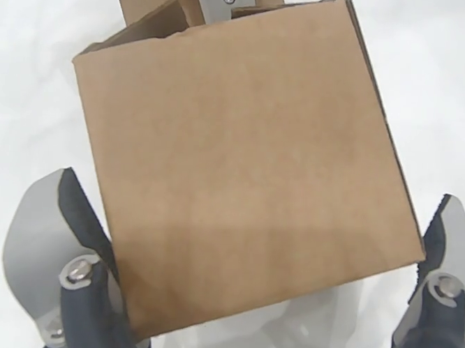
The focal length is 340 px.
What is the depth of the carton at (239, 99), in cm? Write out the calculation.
Real size ≈ 8.3 cm
Edge pixels: (90, 140), (369, 64)
Size in pixels = √((369 − 90)² + (140 − 64)²) = 289 px
Depth = focal length × real size ÷ size in pixels = 340 × 8.3 ÷ 289 = 9.8 cm
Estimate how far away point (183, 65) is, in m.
0.09
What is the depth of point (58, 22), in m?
0.24
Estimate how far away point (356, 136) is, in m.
0.10
